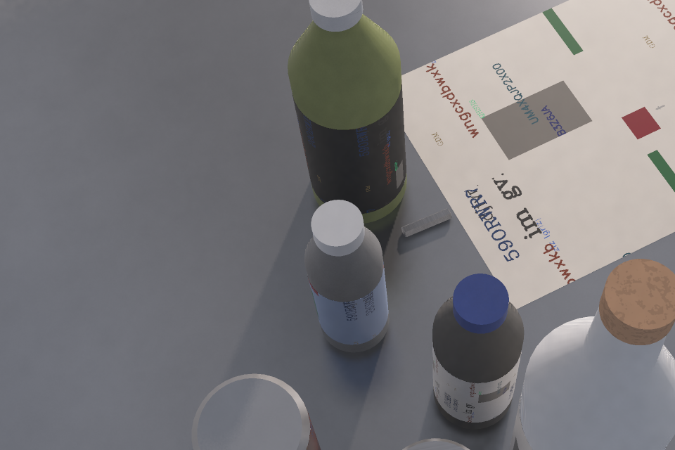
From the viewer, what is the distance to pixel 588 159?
79.6 centimetres

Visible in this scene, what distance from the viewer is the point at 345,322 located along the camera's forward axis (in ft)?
2.28

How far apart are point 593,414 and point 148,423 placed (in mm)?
345

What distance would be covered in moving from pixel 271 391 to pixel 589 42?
1.329ft

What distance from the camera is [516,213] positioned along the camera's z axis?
0.78 m

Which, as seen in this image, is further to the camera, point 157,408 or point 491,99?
point 491,99

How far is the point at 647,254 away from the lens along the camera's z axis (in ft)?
2.49

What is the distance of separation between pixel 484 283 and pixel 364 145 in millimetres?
146

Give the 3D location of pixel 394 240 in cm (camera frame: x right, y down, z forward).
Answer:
(4.1, 1.1, 78.0)

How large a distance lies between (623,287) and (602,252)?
34.3cm

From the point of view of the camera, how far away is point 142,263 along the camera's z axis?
2.585ft

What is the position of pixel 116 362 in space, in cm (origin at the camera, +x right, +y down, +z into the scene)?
(-15.3, 9.5, 75.4)

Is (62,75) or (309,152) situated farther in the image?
(62,75)

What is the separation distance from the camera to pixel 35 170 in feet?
2.73

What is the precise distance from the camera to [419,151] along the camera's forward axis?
0.81m

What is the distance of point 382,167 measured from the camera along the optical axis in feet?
2.39

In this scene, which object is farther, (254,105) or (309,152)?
(254,105)

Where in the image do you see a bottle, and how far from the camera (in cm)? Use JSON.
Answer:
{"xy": [476, 352], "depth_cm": 60.7}
